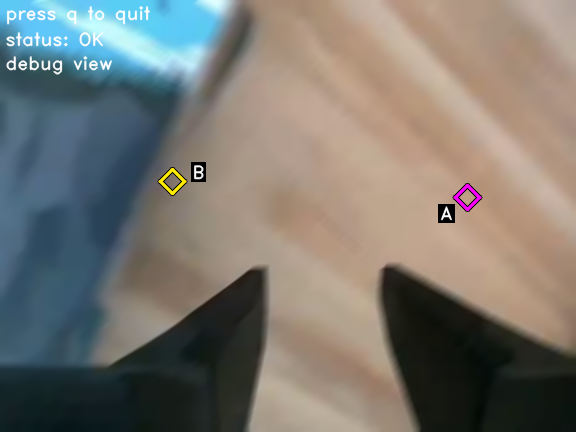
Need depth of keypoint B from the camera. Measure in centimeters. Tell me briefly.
Its depth is about 12.8 cm.
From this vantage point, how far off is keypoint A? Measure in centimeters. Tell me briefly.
Roughly 15.6 cm from the viewpoint.
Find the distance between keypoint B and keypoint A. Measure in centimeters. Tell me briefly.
My estimate is 11.4 cm.
